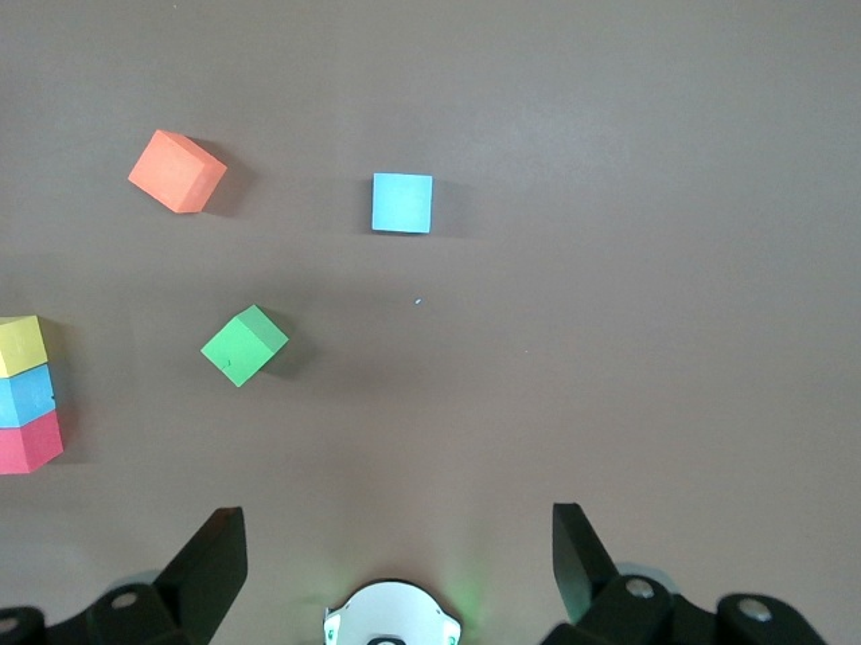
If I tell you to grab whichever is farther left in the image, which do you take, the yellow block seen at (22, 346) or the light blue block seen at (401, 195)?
The yellow block
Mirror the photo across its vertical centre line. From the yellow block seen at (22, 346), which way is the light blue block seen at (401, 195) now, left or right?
Left
